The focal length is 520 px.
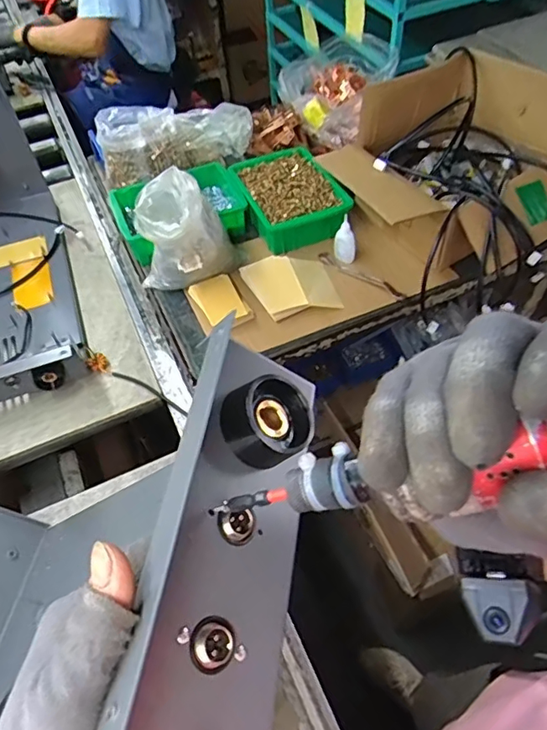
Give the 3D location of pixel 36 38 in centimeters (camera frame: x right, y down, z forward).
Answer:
(-66.0, -91.0, 143.8)

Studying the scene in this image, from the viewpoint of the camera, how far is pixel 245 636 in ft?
0.772

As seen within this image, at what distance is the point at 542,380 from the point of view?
0.138 meters

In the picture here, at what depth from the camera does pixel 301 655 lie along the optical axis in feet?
1.992

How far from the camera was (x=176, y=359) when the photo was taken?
88.9 centimetres

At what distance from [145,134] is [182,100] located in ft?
2.940

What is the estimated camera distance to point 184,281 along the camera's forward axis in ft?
2.993

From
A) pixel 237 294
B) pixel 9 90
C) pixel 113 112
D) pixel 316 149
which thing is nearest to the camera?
pixel 237 294

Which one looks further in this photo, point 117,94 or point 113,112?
point 117,94

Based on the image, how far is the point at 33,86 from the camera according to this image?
156.5 cm

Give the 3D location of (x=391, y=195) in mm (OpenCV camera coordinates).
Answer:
(192, -275, 841)

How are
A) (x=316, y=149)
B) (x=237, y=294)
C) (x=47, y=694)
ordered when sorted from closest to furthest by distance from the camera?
(x=47, y=694)
(x=237, y=294)
(x=316, y=149)

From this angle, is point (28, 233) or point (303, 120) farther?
point (303, 120)

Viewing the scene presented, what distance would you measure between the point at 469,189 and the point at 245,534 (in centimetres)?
80.8

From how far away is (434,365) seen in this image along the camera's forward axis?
0.573 ft

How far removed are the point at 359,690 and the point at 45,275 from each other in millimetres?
1115

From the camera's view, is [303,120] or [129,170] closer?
[129,170]

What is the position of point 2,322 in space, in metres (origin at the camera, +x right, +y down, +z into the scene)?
(-0.487, -0.076, 0.930)

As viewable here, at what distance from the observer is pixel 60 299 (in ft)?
3.162

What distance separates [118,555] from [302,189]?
953 millimetres

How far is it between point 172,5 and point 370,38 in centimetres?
140.2

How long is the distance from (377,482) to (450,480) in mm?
23

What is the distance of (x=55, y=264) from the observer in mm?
1023
